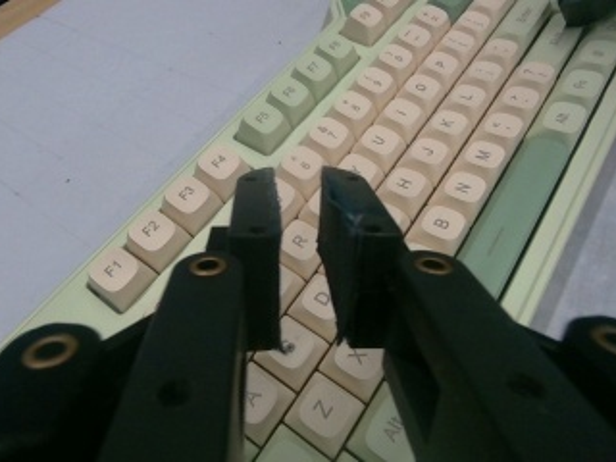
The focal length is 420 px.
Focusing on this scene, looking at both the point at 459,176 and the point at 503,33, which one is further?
the point at 503,33

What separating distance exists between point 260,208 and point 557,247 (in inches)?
4.68

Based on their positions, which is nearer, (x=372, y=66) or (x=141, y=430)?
(x=141, y=430)

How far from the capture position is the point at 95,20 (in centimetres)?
30.4

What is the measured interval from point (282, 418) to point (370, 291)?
0.060 metres

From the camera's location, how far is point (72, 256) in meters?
0.188

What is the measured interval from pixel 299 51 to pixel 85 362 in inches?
9.74

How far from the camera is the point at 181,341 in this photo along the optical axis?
5.9 centimetres

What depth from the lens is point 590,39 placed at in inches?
8.06

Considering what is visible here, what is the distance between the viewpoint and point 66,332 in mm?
60

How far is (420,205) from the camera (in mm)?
162

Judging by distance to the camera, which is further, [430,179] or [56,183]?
[56,183]

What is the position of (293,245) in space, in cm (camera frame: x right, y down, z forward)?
(-0.5, 0.5, 14.8)

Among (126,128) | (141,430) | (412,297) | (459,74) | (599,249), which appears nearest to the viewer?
(141,430)

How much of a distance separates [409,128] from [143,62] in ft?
0.624

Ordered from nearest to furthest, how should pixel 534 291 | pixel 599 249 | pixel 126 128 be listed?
1. pixel 534 291
2. pixel 599 249
3. pixel 126 128

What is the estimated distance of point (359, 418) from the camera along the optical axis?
12.4 centimetres

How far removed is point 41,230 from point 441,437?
207 millimetres

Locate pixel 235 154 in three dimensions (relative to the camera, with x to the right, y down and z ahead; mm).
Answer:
(-29, -30, 165)

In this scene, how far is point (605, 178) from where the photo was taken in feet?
0.638

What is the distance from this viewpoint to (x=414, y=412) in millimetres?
74

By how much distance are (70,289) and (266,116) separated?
103 mm

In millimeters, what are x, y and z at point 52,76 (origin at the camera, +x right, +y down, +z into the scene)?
(-174, -106, 269)
